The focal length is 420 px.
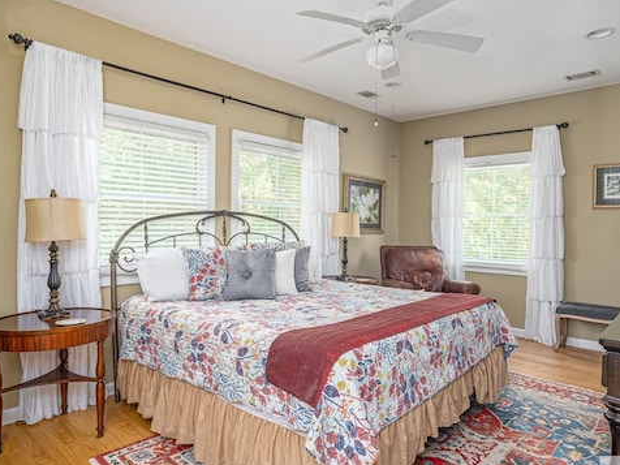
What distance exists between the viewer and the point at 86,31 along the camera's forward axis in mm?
3171

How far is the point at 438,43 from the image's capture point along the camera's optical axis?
2.70 meters

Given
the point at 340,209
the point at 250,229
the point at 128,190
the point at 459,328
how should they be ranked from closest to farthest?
the point at 459,328, the point at 128,190, the point at 250,229, the point at 340,209

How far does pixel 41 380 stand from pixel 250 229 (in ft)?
7.10

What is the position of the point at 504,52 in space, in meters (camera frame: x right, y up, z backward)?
(1.74, 1.60, -3.77)

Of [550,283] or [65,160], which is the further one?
[550,283]

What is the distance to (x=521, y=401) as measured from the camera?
3.21 metres

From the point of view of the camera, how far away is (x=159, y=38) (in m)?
3.57

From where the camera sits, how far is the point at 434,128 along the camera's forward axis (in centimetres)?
597

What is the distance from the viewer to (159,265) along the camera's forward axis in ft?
10.1

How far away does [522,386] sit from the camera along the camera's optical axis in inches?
139

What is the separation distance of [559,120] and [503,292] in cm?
215

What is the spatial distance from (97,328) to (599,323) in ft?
15.5

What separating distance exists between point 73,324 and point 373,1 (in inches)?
112

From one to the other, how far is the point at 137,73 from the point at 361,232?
3349 mm

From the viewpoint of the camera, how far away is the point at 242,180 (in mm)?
4225

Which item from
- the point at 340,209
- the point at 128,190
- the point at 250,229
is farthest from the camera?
the point at 340,209

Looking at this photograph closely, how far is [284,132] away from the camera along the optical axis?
15.1 feet

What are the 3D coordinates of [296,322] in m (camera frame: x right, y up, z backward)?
(-0.08, -0.51, -2.40)

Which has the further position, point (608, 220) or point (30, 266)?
point (608, 220)

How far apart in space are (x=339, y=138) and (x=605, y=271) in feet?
11.0

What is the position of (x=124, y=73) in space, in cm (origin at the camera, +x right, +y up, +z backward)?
(-146, 125, -336)
